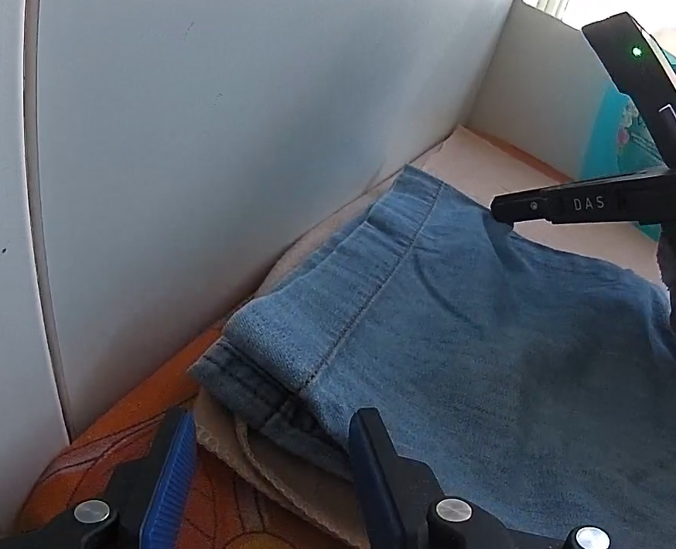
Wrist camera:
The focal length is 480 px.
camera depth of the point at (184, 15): 8.8 centimetres
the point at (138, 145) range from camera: 9.6 centimetres
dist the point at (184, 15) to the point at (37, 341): 7.7 centimetres
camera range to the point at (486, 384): 16.9 centimetres
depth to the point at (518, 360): 18.5 centimetres
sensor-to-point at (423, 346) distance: 17.6 centimetres
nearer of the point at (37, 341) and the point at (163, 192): the point at (37, 341)
